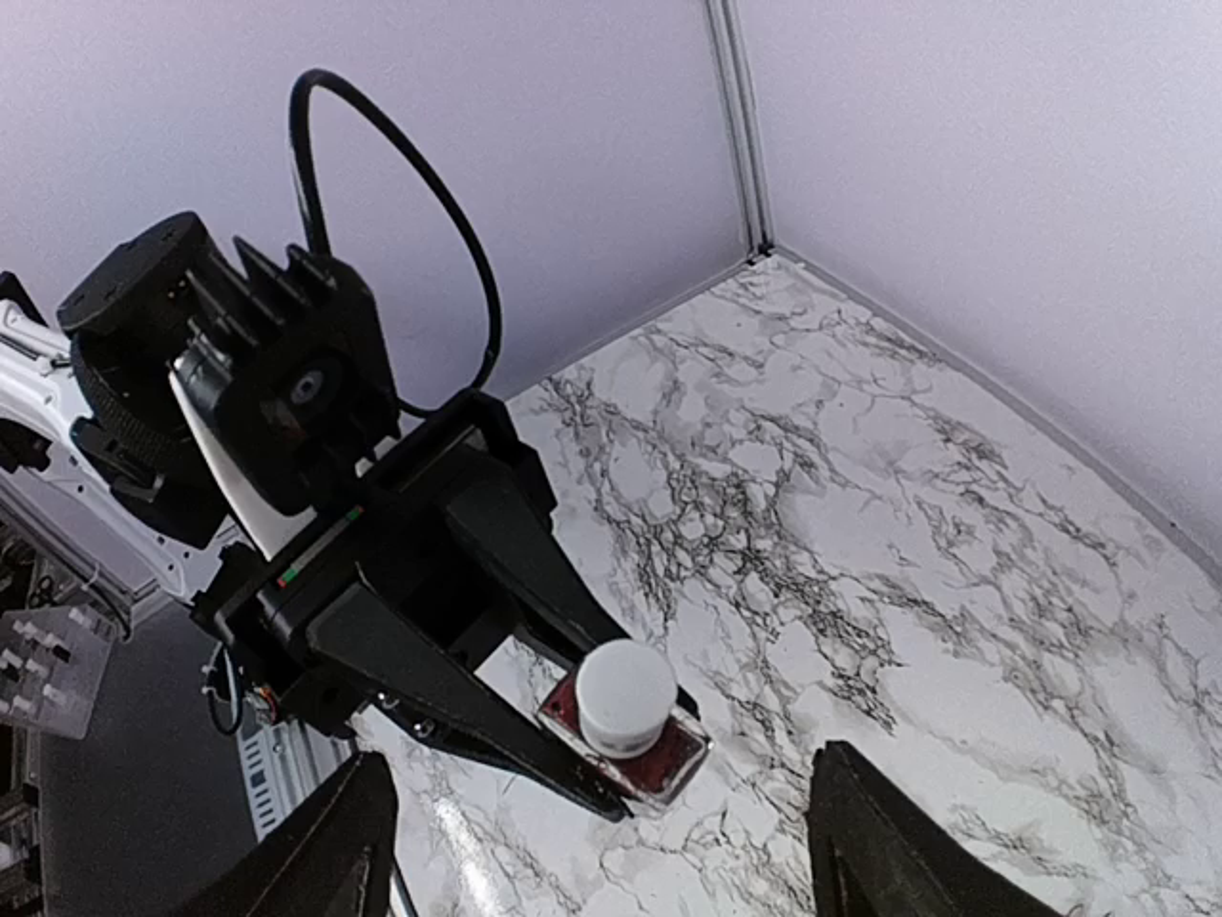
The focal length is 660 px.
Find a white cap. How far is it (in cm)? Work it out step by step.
Location: (625, 679)
Endpoints: (577, 678), (666, 718)
Span in the image = sqrt((666 - 577)**2 + (718 - 678)**2) = 98 px
Real span ~ 1.6 cm
Depth = focal length * real span / span in the image = 660 * 1.6 / 98 = 10.8 cm
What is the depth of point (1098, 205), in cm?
40.2
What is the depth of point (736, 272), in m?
0.854
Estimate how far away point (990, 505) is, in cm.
51.7
